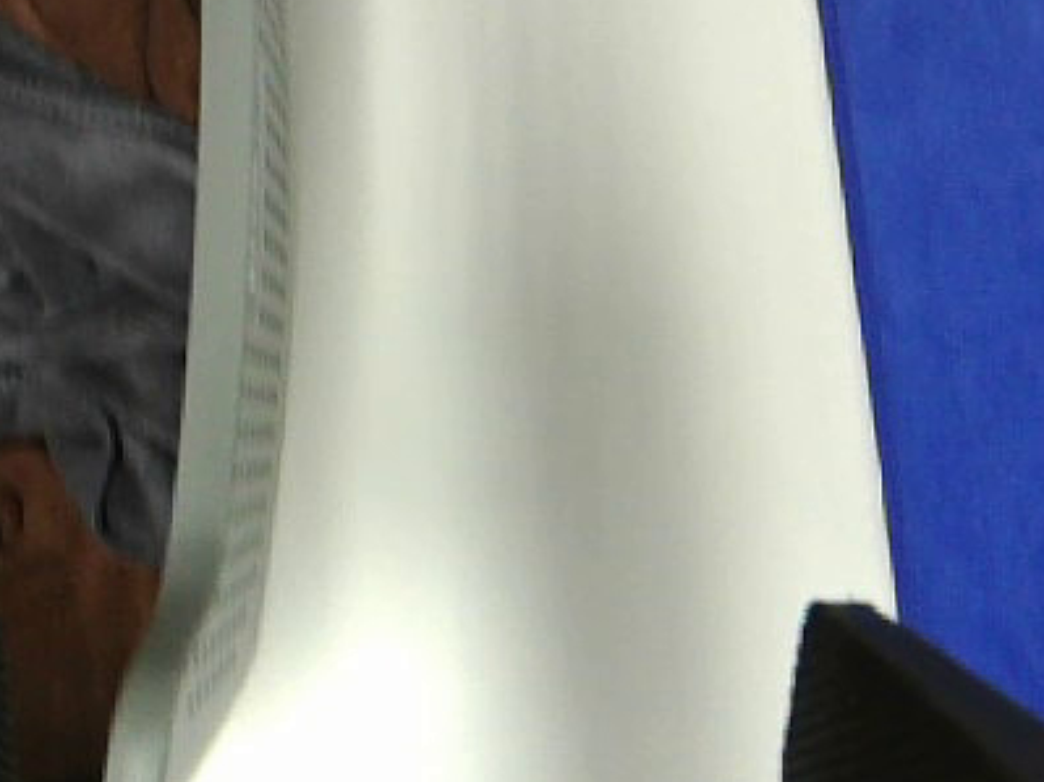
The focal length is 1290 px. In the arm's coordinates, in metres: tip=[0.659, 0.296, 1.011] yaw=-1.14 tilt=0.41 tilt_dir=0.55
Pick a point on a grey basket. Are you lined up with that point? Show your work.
Grey basket: at (221, 315)
Where the gripper would land: (419, 503)
Offset right in the image ≈ -0.037 m
Offset up in the image ≈ 0.046 m
Image right, in the arm's axes = (cos(yaw), sin(yaw)) = (cos(-1.14), sin(-1.14)) = (0.418, -0.909)
Image up, in the arm's axes = (-sin(yaw), cos(yaw)) = (0.909, 0.418)
Move = offset right × image right + offset up × image up = -0.037 × (0.418, -0.909) + 0.046 × (0.909, 0.418) = (0.026, 0.053) m
Goal = tip + move = (0.659, 0.296) + (0.026, 0.053) = (0.685, 0.349) m
Length of the move = √(0.026² + 0.053²) = 0.059 m
Lined up (within 0.02 m)? 0.059 ≥ 0.02, so no
